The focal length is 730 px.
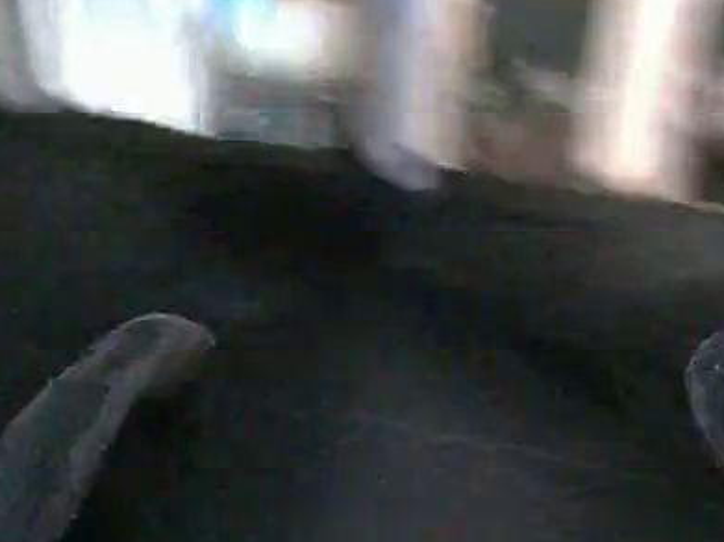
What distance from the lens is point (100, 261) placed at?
46.9cm

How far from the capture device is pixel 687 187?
111.6 centimetres

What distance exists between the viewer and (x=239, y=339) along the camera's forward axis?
0.40 metres

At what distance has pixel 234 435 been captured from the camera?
1.093 ft
